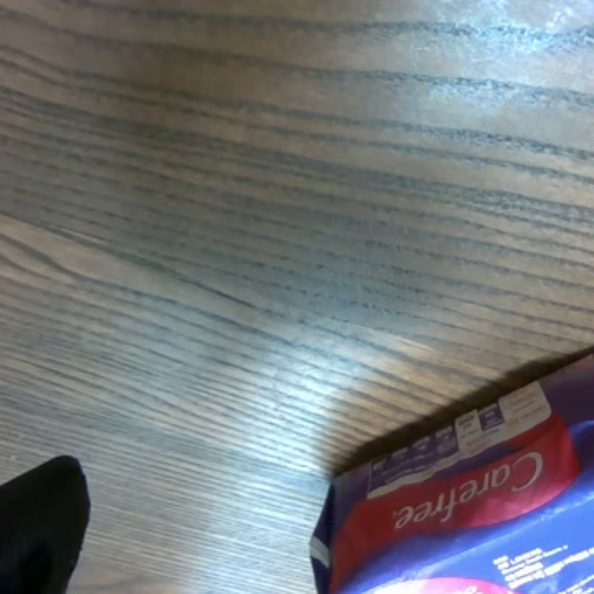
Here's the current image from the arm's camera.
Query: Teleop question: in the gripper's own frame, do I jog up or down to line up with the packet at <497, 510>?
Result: down
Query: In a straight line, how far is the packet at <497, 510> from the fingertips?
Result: 0.087 m
